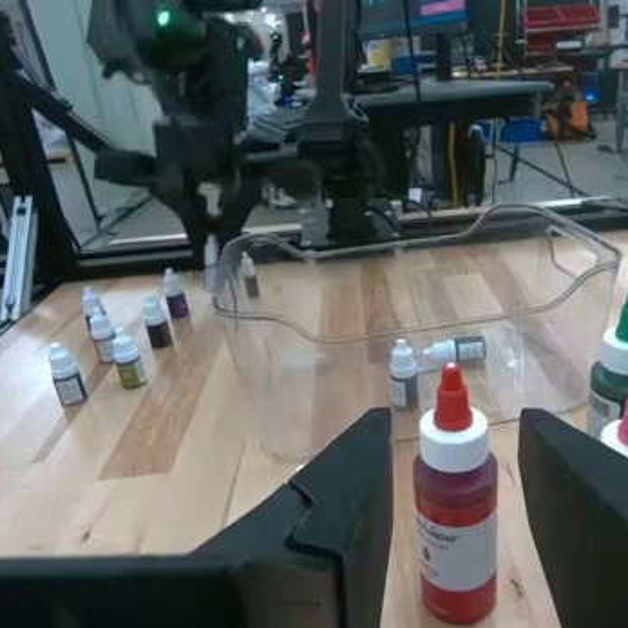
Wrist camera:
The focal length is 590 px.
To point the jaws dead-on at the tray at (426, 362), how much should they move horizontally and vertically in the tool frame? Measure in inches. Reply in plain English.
Move 0.2 inches right and 3.2 inches down.
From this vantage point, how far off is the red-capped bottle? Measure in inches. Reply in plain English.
8.8 inches, roughly.
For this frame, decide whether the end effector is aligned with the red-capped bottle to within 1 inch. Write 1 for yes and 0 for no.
0
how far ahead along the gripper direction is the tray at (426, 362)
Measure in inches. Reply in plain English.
The tray is 8.4 inches ahead.
